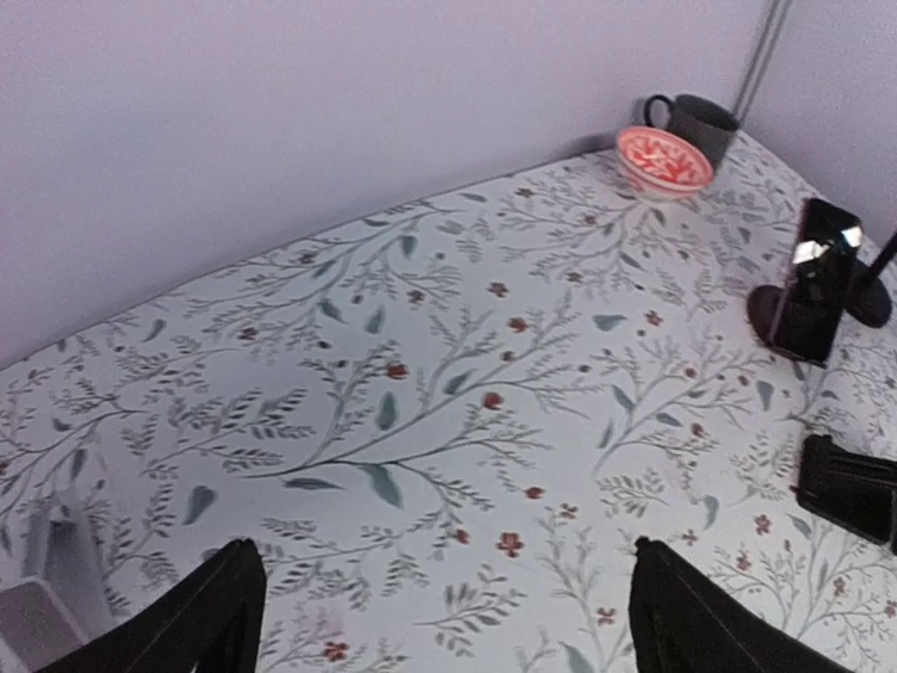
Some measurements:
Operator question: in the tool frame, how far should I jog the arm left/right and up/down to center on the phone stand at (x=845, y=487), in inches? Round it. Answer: Go 13 in to the right and 6 in down.
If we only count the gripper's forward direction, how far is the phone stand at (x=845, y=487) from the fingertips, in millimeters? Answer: It's 133 mm.
